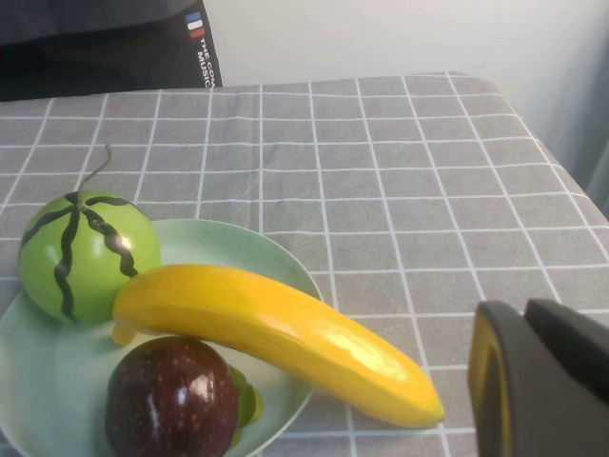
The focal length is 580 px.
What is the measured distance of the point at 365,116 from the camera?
562 mm

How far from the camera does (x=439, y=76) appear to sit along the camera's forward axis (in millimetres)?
629

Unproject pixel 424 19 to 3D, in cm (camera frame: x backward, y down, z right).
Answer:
(-89.9, -34.2, 18.9)

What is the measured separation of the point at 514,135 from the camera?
544mm

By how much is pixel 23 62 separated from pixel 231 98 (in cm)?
20.0

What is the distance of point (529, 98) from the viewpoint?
0.99 metres

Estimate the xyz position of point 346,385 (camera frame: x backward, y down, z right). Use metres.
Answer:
(-0.287, 0.072, 0.022)

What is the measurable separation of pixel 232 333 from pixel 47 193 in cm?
25.2

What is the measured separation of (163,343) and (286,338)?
5.9 cm

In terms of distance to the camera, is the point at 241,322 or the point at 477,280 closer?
the point at 241,322

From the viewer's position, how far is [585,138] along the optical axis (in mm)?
1049

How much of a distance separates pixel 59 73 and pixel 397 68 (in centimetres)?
55.7

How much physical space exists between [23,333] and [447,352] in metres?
0.25

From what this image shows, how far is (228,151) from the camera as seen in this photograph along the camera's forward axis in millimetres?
508

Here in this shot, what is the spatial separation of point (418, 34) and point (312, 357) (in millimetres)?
762

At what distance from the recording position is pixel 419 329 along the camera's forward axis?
0.37 m

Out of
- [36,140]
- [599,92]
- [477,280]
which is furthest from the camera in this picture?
[599,92]

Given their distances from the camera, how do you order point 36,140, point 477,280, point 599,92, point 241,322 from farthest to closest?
1. point 599,92
2. point 36,140
3. point 477,280
4. point 241,322

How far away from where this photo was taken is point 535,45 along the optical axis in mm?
934

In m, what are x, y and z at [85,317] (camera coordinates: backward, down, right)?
(-0.330, 0.044, -0.123)

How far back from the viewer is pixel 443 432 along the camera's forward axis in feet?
1.04

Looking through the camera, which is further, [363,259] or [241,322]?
[363,259]

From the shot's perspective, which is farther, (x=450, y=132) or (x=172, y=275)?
(x=450, y=132)
